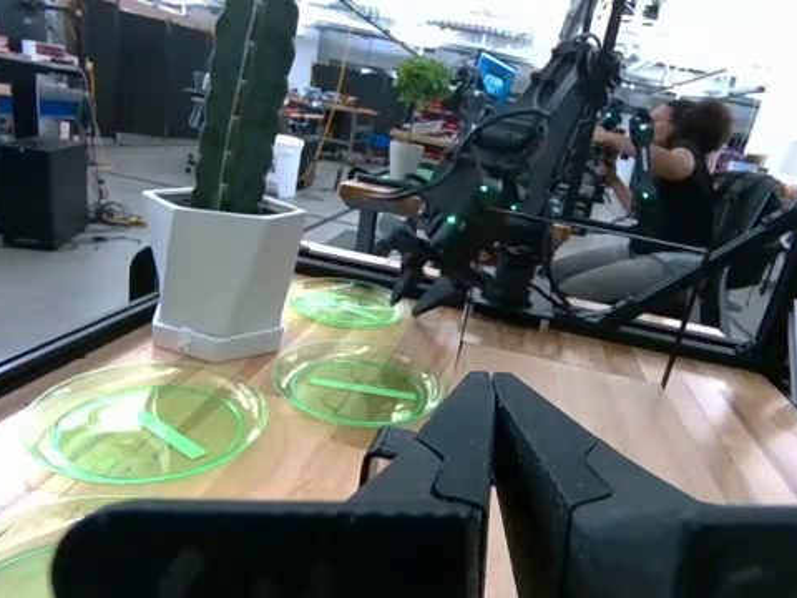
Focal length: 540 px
- Suppose the white potted cactus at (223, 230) were carried across to the other side of the gripper. Would the gripper then be to the right of it, as the camera sees it?
= no
- Relative to the white potted cactus, does the gripper go toward or away from it when sliding slightly right in the camera's view?
= away from
